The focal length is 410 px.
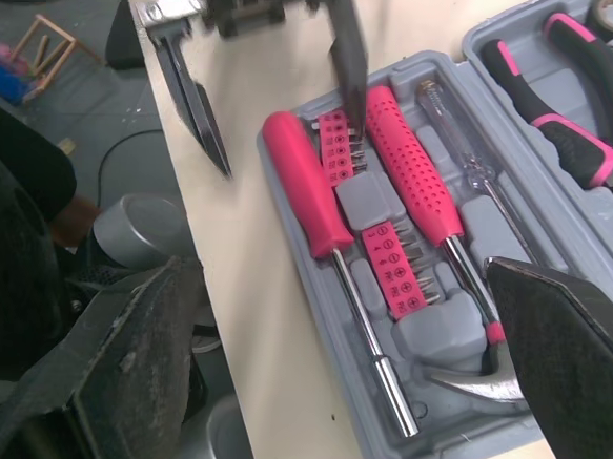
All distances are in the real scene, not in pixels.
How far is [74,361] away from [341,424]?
0.496ft

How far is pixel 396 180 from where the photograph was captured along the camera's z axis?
0.693ft

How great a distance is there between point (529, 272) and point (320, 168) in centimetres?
15.2

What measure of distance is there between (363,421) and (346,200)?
0.338ft

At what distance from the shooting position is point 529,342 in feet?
0.261

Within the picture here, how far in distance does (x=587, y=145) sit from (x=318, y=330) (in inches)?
6.06

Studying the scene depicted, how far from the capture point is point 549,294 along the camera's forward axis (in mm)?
72

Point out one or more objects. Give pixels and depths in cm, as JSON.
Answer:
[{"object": "tool case", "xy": [446, 327], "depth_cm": 17.7}]

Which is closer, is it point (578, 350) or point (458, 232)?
point (578, 350)

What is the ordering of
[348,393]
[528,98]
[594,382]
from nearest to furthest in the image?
[594,382] → [348,393] → [528,98]

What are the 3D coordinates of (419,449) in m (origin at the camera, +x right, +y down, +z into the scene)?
(0.044, 0.086, 0.159)

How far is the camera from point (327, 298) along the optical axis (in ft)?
0.637

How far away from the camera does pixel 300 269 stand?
8.02 inches

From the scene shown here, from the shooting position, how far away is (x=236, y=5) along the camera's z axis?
0.649ft

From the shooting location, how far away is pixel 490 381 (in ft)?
0.529

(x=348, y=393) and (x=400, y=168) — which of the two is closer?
(x=348, y=393)

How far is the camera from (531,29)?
0.766ft

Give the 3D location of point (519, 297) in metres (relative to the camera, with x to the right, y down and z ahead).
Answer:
(0.044, 0.014, 0.083)
